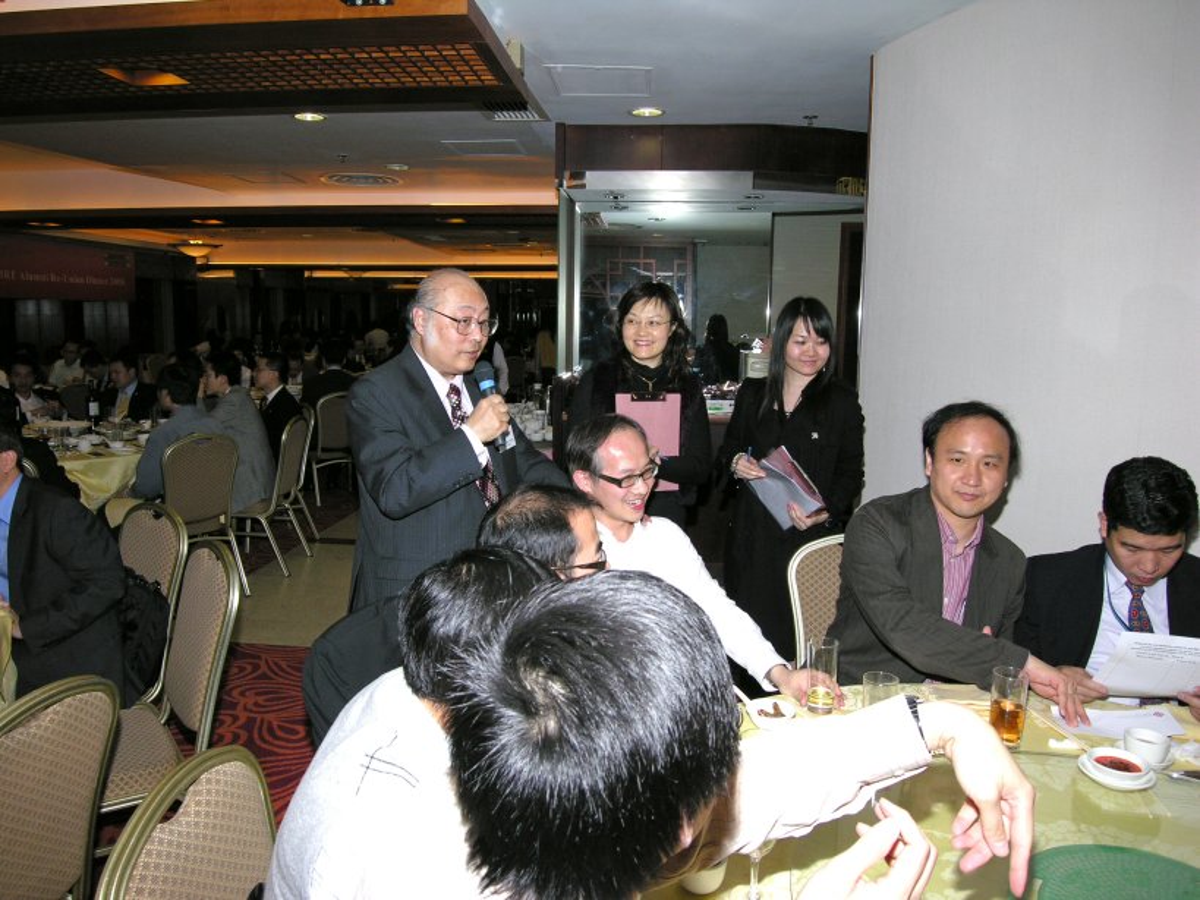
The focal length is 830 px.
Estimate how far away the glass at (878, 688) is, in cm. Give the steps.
Endpoints: (862, 688), (899, 688)
True size ~ 7.2 cm
Size in the image = 899 - 862 = 37 px
Distance = focal length * true size / size in the image = 830 * 7.2 / 37 = 161.5 cm
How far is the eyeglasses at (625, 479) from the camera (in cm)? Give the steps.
Endpoints: (599, 479), (658, 467)
True size ~ 14.8 cm
Size in the image = sqrt((658 - 599)**2 + (479 - 467)**2) = 60 px
Distance = focal length * true size / size in the image = 830 * 14.8 / 60 = 204.7 cm
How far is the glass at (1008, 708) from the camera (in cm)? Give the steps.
Endpoints: (1012, 666), (1004, 744)
True size ~ 13.7 cm
Size in the image = sqrt((1012 - 1004)**2 + (744 - 666)**2) = 78 px
Distance = focal length * true size / size in the image = 830 * 13.7 / 78 = 145.8 cm
